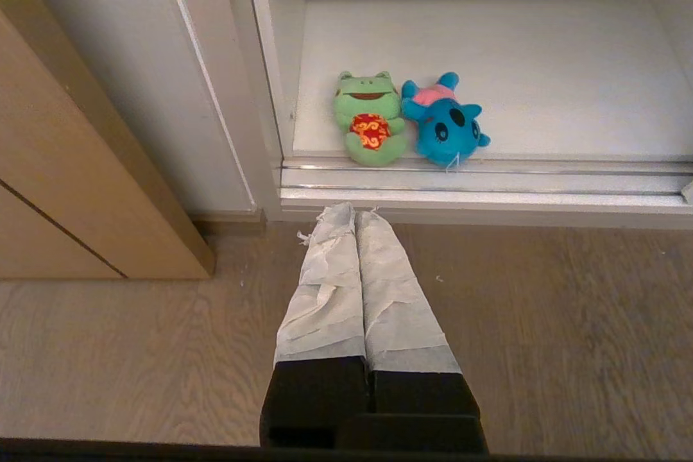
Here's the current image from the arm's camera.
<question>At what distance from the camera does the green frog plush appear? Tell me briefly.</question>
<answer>About 29.0 inches.</answer>
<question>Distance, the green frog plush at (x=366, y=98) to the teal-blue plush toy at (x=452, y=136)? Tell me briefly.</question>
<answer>It comes to 6.5 inches.</answer>
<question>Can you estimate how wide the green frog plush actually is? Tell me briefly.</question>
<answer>About 4.4 inches, judging by the image.</answer>
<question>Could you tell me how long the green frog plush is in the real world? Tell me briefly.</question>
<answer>That's around 6.5 inches.</answer>
